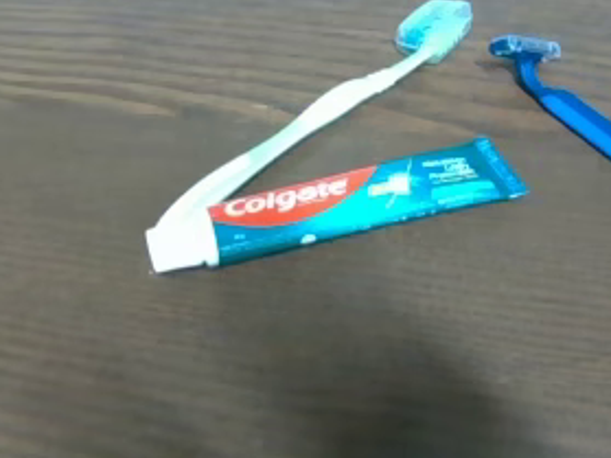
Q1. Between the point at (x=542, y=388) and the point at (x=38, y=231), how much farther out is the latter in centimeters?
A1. 4 cm

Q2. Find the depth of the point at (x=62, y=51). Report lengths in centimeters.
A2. 35 cm

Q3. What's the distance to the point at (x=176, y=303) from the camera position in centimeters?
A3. 26 cm

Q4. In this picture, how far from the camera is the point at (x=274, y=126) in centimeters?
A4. 31 cm

